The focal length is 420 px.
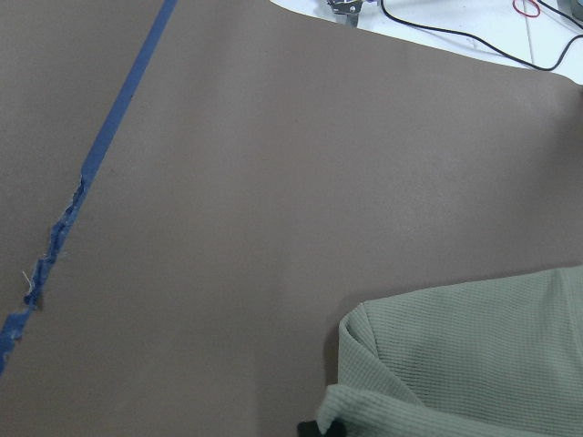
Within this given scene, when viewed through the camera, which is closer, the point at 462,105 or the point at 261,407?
the point at 261,407

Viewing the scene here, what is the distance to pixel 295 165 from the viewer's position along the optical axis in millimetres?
291

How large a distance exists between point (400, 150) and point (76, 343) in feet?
0.793

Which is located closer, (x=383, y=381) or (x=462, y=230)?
(x=383, y=381)

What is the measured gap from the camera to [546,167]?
0.326m

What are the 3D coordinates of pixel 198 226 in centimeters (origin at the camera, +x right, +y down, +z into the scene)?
(-5.8, 0.3, 26.0)

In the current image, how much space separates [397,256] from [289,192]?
0.268 feet

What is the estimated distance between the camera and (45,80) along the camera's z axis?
0.291 meters

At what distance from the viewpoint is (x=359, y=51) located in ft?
1.153

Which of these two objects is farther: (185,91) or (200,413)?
(185,91)

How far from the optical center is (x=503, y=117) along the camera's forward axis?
13.49 inches

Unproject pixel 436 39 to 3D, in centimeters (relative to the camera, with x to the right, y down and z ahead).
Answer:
(18.8, -23.5, 54.8)

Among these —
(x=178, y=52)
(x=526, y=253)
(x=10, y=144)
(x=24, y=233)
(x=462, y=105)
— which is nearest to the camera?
(x=24, y=233)

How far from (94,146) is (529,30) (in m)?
0.598

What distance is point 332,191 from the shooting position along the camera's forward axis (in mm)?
287

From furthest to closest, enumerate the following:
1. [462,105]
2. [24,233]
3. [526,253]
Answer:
[462,105] → [526,253] → [24,233]

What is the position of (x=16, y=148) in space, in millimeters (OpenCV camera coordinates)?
(-172, -45, 265)

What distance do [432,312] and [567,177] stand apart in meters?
0.168

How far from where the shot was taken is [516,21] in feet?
1.947

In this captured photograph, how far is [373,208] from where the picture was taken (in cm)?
28.6

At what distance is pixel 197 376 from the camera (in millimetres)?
223

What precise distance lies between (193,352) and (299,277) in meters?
0.074

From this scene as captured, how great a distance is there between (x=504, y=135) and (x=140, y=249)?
28.4 cm
